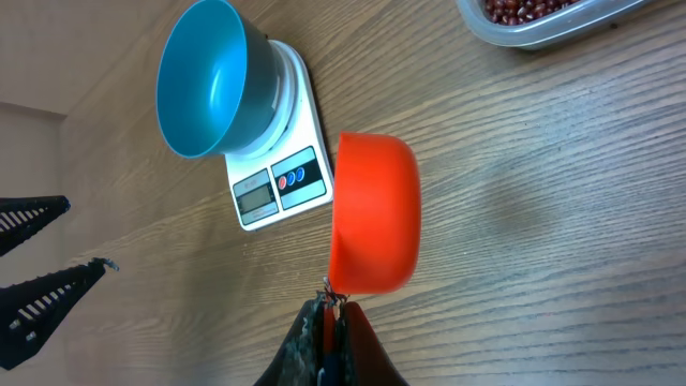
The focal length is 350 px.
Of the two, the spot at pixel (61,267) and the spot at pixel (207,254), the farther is the spot at pixel (61,267).
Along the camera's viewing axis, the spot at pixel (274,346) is 42.3 cm out.
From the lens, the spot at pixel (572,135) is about 25.6 cm away.
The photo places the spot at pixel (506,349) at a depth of 27.6 cm.
